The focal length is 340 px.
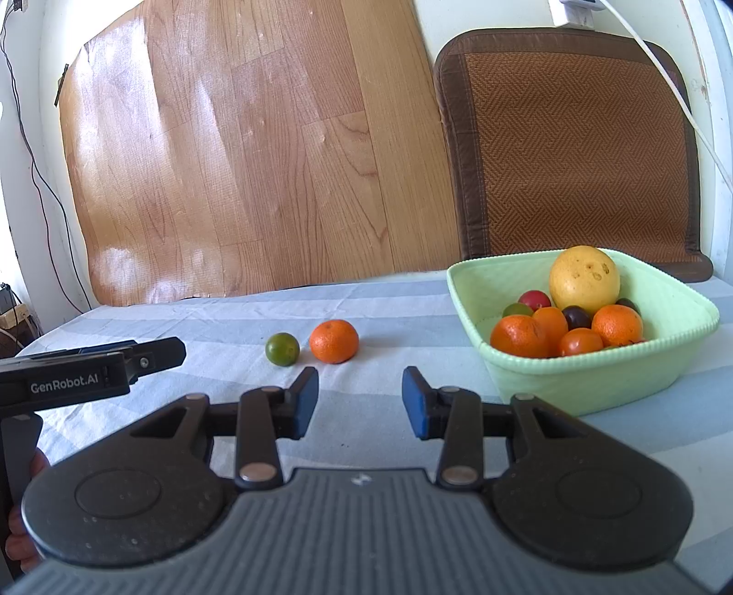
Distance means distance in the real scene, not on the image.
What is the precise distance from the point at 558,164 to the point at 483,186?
10.1cm

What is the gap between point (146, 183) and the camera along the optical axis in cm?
49.6

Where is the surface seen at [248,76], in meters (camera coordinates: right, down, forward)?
(-0.152, -0.304, 0.390)

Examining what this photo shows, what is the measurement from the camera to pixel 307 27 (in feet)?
1.12

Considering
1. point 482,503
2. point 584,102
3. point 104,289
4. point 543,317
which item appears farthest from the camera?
point 104,289

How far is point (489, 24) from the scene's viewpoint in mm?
295

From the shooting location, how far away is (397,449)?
0.560 feet

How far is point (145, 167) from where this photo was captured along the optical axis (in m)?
0.48

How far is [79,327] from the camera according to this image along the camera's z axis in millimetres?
476

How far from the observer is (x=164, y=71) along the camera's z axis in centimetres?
40.0

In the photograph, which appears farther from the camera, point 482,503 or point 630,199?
point 630,199

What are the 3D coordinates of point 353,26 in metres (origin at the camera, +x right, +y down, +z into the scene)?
(-0.005, -0.335, 0.332)

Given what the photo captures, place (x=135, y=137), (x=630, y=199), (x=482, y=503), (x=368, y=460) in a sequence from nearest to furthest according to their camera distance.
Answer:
(x=482, y=503)
(x=368, y=460)
(x=630, y=199)
(x=135, y=137)

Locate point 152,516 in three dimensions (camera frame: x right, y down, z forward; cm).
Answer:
(-3.3, 3.6, 3.9)

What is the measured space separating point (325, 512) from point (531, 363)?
11.7cm

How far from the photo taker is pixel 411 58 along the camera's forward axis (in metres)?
0.34

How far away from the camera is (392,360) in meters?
0.26

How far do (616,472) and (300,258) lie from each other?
18.16 inches

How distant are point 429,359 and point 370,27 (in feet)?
1.28

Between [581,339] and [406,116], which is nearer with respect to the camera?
[581,339]

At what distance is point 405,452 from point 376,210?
12.79 inches

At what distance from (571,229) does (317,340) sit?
34.2 cm

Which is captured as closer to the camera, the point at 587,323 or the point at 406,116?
the point at 587,323
